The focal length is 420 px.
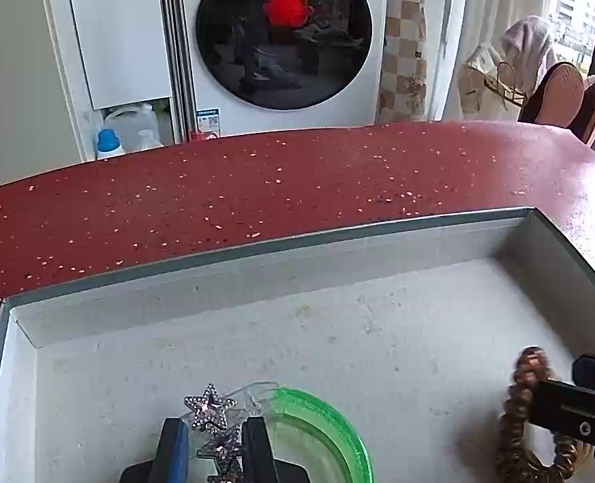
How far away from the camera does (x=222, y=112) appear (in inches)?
45.99

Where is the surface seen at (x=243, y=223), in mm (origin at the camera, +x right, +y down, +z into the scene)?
(-32, -11, 249)

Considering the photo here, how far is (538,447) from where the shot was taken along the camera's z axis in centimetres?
14.6

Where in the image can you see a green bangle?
(338, 457)

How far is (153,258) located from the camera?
0.22m

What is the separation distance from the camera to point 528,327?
200 mm

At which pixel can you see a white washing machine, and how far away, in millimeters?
[280,14], 1030 millimeters

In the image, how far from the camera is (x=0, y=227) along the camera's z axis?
9.59 inches

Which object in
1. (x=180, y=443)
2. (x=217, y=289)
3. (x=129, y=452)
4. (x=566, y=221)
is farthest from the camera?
(x=566, y=221)

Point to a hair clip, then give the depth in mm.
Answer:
(222, 450), 115 mm

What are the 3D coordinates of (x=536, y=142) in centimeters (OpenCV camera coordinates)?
(27.1, -12.1, 41.0)

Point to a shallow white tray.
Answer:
(280, 266)

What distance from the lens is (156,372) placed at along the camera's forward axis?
0.16 metres

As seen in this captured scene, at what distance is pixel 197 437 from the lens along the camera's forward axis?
0.405ft

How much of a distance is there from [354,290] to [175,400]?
101mm

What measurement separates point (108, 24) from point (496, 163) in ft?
3.34

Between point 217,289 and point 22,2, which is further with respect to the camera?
point 22,2

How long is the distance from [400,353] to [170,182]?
0.19m

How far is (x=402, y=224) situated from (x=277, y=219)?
0.271ft

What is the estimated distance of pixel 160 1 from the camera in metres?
0.77
